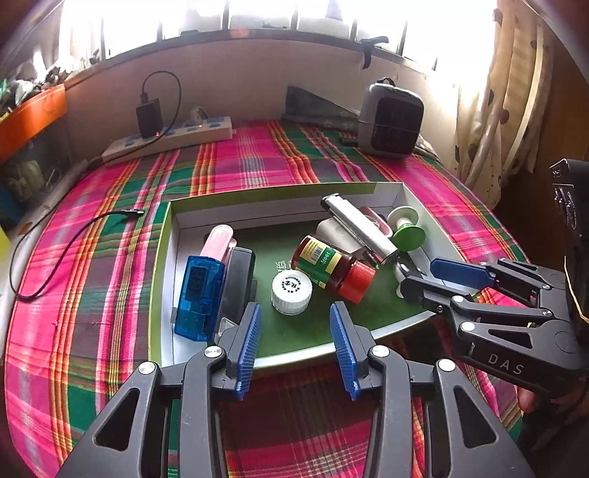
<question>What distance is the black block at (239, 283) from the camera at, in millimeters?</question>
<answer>Roughly 138 mm from the viewpoint.</answer>
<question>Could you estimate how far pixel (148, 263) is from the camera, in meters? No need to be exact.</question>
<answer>Roughly 0.17 m.</answer>
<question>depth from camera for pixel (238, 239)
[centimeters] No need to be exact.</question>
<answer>It's roughly 20 cm from the lens.</answer>
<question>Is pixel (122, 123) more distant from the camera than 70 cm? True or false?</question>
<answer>false</answer>
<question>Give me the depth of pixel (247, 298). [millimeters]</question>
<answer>Pixel (247, 298) sits about 136 mm away.</answer>
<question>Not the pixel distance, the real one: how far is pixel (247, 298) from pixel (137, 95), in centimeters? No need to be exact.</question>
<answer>About 49 cm, straight-line.</answer>
